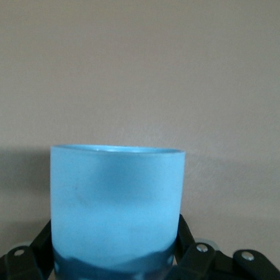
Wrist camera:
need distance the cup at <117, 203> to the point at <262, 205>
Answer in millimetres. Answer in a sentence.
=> Between the cup at <117, 203> and the point at <262, 205>, the distance is 150mm.
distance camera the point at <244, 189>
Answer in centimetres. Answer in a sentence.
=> The point at <244, 189> lies at roughly 19.1cm from the camera.
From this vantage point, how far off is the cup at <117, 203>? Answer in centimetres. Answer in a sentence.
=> The depth of the cup at <117, 203> is 9.5cm.
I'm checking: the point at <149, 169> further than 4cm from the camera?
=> Yes.
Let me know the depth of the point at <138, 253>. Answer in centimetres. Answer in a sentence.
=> The depth of the point at <138, 253> is 10.2cm.
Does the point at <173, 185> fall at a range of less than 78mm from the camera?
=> No.
